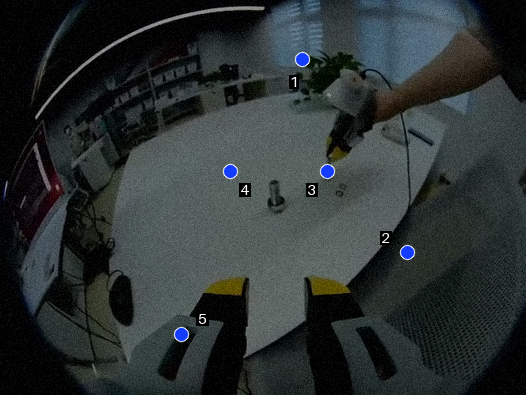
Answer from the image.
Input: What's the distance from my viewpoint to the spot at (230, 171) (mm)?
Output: 487 mm.
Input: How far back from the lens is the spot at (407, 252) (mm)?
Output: 257 mm.
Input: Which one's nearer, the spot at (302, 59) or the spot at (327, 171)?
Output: The spot at (327, 171).
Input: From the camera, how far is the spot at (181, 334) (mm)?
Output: 48 mm.
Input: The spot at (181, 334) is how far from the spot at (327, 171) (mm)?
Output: 428 mm.
